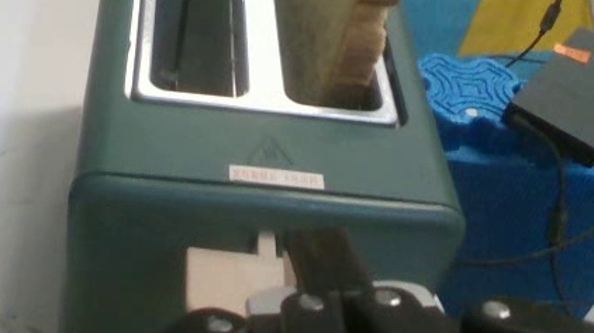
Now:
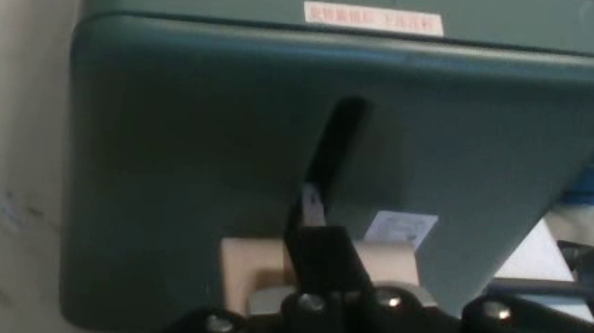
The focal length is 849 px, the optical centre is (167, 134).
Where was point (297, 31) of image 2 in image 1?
[224, 186]
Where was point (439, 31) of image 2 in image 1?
[322, 186]
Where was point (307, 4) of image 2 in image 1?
[231, 167]
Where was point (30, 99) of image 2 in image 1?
[34, 237]
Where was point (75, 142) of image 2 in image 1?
[70, 266]
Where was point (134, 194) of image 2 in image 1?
[113, 306]
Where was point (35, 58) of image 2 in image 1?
[39, 203]
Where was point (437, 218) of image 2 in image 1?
hidden
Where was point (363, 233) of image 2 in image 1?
out of view
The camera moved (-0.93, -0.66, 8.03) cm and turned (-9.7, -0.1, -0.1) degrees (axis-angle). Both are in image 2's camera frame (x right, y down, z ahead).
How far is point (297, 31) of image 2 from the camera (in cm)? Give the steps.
Match in image 1: (224, 186)
Lens distortion: small
Without the rotation = (224, 186) rotated by (9.7, 0.1, 0.1) degrees = (226, 42)
Parallax in x = 226 - 297 = -71 px
Pixels from centre = 226 - 167 = 59 px
Depth = (focal length * move right - pixels from centre * move ahead) / parallax = (849 * (-0.93) - 59 * 8.03) / (-71) = (-789.57 - 473.77) / (-71) = -1263.34 / (-71) = 17.8 cm
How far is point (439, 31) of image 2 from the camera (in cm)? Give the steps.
Match in image 1: (322, 186)
Lens distortion: small
Without the rotation = (322, 186) rotated by (9.7, 0.1, 0.1) degrees = (324, 42)
Parallax in x = 324 - 439 = -115 px
Pixels from centre = 324 - 167 = 157 px
Depth = (focal length * move right - pixels from centre * move ahead) / parallax = (849 * (-0.93) - 157 * 8.03) / (-115) = (-789.57 - 1260.71) / (-115) = -2050.28 / (-115) = 17.8 cm
